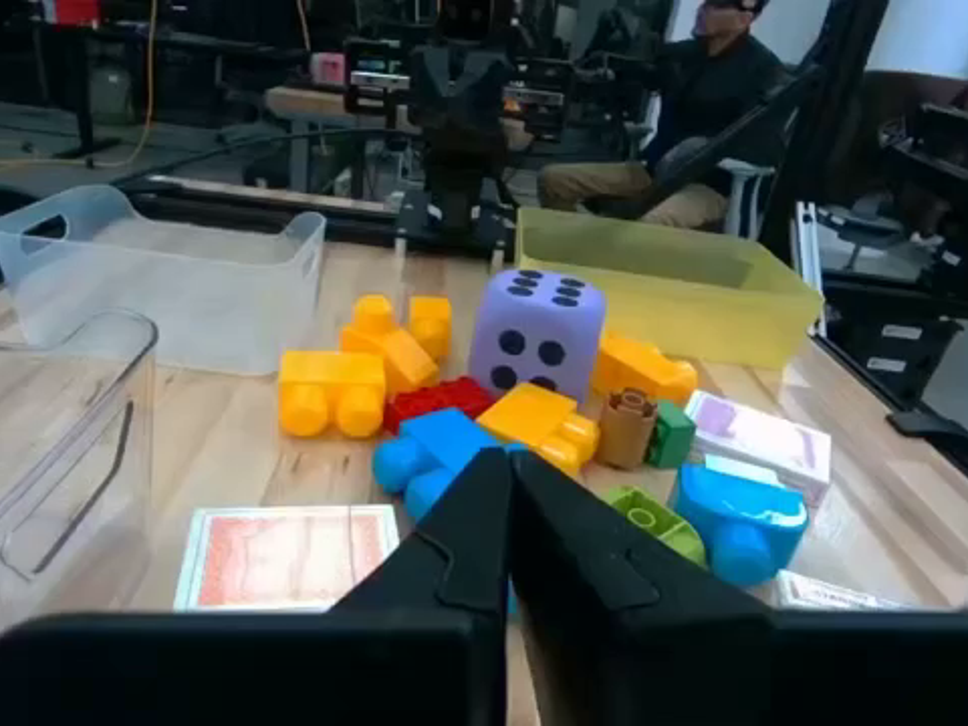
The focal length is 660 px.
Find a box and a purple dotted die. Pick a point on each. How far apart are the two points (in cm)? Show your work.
Box: pixel (710, 299), depth ≈ 52.0 cm
Purple dotted die: pixel (539, 321), depth ≈ 40.6 cm
Offset in the image plane ≈ 15.5 cm
Depth offset = 52.0 − 40.6 = 11.4 cm
Distance = √(offset in the image plane² + depth offset²) = √(15.5² + 11.4²) = 19.2 cm
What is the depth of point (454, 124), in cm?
51.1
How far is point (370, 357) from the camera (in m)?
0.415
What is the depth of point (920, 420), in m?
0.488
